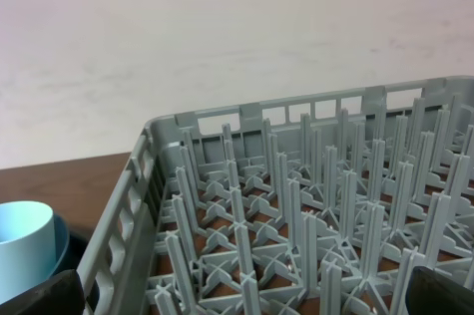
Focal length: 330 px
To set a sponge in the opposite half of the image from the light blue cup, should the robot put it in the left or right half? Right
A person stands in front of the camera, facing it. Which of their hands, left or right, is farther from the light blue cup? Left
